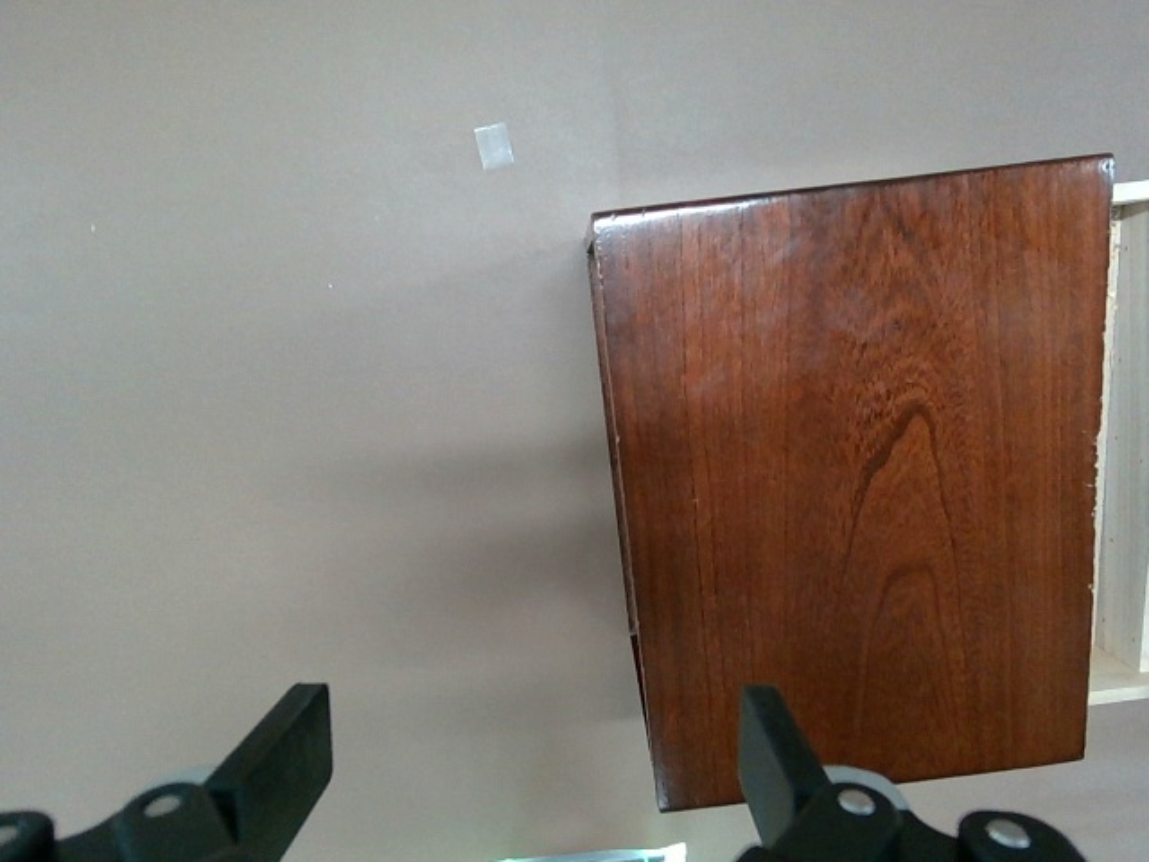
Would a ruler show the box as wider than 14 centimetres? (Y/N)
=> Y
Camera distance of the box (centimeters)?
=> 36.5
